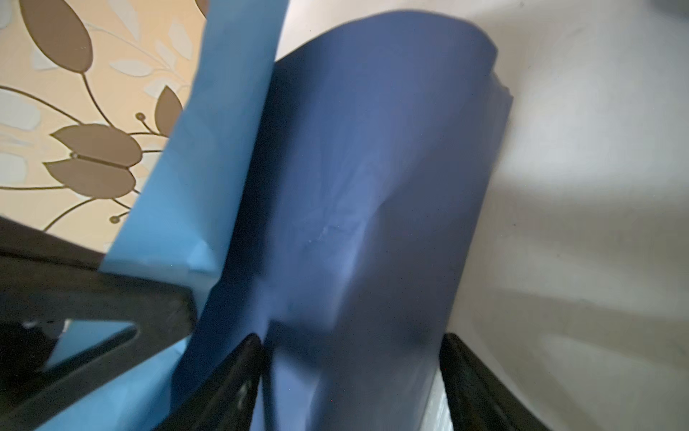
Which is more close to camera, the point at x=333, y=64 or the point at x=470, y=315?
the point at x=333, y=64
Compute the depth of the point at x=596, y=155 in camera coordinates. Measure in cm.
approx. 9.0 cm
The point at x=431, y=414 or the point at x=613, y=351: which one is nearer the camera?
the point at x=613, y=351
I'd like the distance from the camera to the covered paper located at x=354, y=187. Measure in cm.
approx. 7.2 cm
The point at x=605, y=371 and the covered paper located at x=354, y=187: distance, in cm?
approx. 10.2 cm
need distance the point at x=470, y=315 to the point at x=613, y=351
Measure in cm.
approx. 4.6 cm
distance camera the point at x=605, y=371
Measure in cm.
approx. 8.1 cm
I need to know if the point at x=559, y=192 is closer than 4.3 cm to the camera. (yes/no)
no
